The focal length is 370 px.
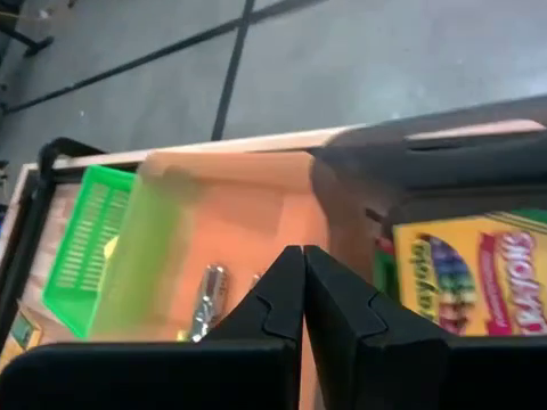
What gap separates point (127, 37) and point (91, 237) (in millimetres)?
2633

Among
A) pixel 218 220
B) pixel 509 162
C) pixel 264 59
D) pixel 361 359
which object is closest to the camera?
pixel 361 359

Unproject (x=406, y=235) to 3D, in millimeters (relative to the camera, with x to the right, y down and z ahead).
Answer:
(77, 17, 216)

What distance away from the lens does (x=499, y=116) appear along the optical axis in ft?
0.533

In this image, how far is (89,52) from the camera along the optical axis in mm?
2949

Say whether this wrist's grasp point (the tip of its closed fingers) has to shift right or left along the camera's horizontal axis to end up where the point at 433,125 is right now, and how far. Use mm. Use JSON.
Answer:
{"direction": "right", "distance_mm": 66}

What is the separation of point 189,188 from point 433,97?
3.190 ft

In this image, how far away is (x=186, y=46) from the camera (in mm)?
2068

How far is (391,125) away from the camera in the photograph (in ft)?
0.617

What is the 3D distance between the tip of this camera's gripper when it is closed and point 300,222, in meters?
0.174

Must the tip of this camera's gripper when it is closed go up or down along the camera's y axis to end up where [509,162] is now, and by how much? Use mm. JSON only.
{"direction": "up", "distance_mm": 39}

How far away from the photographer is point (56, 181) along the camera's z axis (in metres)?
0.571

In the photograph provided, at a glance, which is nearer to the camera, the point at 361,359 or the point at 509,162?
the point at 361,359

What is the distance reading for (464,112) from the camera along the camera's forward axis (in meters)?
0.170

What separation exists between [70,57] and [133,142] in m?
1.687

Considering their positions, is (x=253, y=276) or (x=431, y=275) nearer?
(x=431, y=275)

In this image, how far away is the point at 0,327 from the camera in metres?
0.531

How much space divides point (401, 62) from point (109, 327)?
118.3 centimetres

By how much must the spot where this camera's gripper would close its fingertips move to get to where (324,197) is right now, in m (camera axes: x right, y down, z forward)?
(0.017, -0.022, 0.095)

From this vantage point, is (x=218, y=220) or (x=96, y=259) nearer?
(x=218, y=220)

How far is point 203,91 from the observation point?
1.841m

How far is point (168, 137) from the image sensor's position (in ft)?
6.305

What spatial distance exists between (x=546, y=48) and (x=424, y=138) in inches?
41.31

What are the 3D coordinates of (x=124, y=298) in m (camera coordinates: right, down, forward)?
(-0.132, 0.083, 0.329)

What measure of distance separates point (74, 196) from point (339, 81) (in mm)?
1048

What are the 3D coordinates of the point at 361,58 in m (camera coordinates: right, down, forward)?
(0.309, -0.513, 1.301)

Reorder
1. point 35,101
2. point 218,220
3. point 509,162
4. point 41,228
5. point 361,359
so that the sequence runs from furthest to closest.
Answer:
point 35,101, point 41,228, point 218,220, point 509,162, point 361,359
